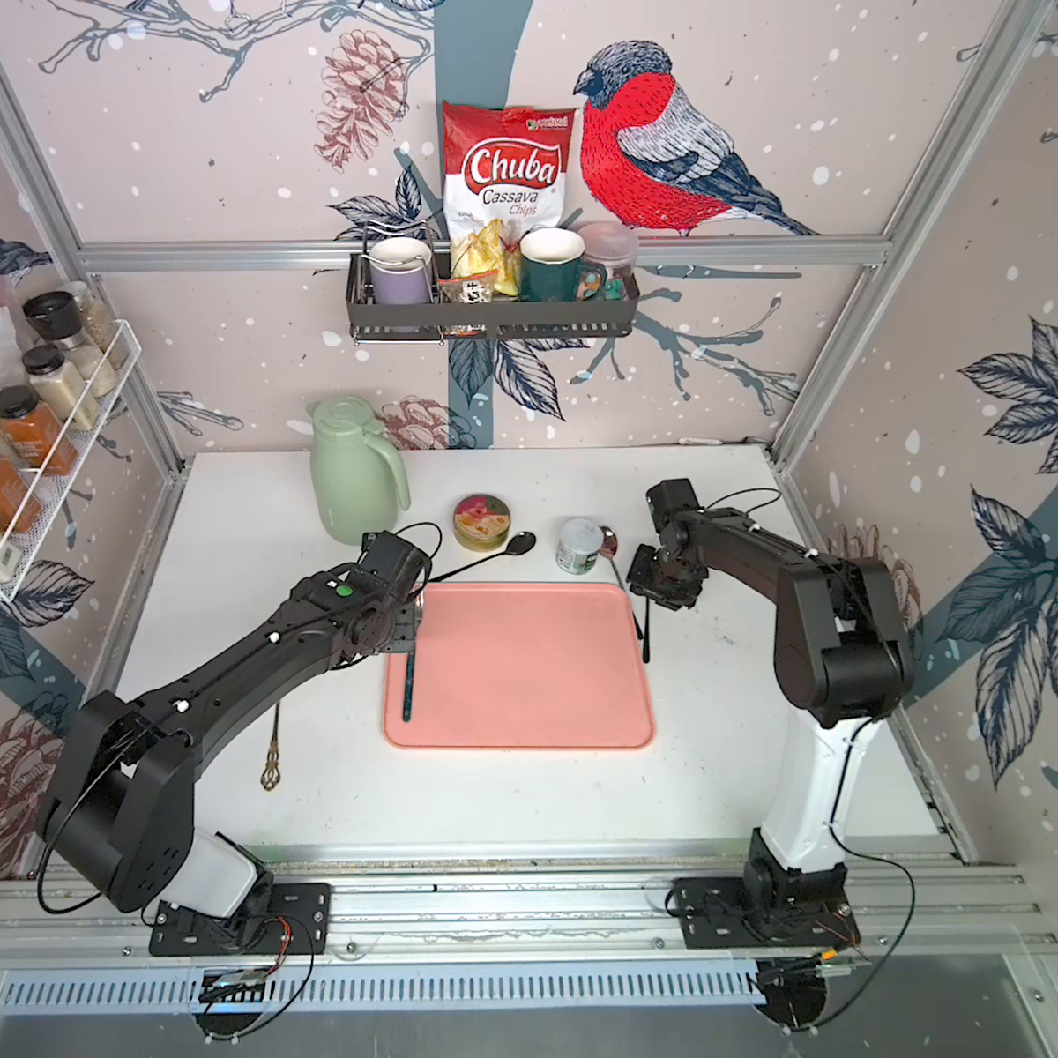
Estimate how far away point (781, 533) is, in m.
1.125
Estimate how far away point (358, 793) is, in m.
0.839
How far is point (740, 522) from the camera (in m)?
0.741
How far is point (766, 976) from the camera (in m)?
0.714
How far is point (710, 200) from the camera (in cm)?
93.4
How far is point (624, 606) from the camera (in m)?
1.019
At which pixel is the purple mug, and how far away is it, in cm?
(399, 266), 80.5 cm
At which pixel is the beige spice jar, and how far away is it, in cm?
(57, 383), 77.1 cm
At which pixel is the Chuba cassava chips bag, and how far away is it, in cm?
(509, 169), 80.6 cm
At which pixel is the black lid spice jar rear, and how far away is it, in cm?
(55, 315), 79.8 cm
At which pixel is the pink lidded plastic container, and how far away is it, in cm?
(616, 246), 86.1 cm
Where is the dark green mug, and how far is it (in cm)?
(555, 264), 81.7 cm
